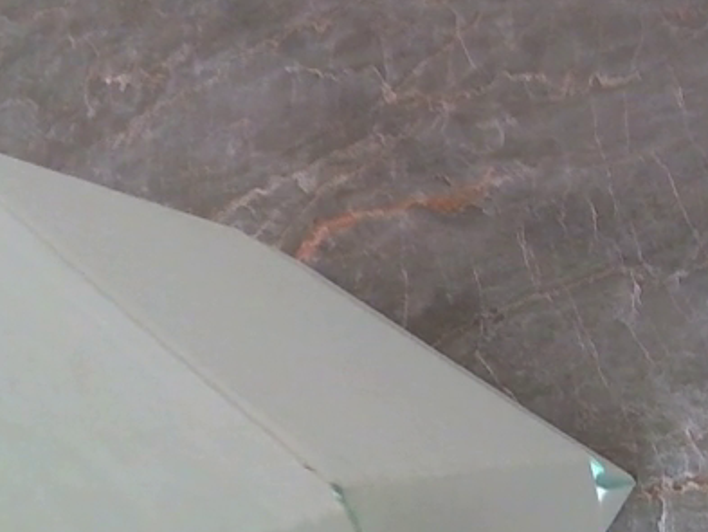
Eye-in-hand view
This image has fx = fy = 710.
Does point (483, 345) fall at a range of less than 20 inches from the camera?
Yep
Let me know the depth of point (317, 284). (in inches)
Depth: 10.4 inches.
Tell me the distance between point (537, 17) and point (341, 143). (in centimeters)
Looks like 8.8 centimeters.
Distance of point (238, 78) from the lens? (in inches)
It's roughly 12.9 inches from the lens.
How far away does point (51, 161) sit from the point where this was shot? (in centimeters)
Depth: 39.7 centimeters.
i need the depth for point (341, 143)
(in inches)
Maybe 11.2 inches.
